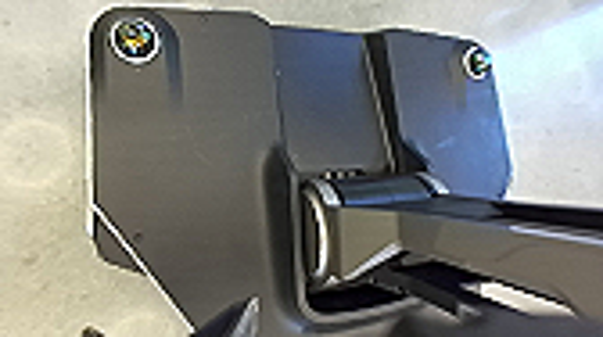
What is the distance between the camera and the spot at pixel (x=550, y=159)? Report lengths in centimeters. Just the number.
106.8
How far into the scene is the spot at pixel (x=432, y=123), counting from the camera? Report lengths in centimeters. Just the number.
53.5
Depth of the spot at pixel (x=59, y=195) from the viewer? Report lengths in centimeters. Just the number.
62.1
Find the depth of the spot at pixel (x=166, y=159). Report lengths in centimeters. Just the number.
38.9
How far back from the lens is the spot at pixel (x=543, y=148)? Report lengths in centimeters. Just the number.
105.9
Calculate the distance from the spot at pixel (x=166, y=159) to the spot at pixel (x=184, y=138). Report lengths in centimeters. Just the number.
3.4
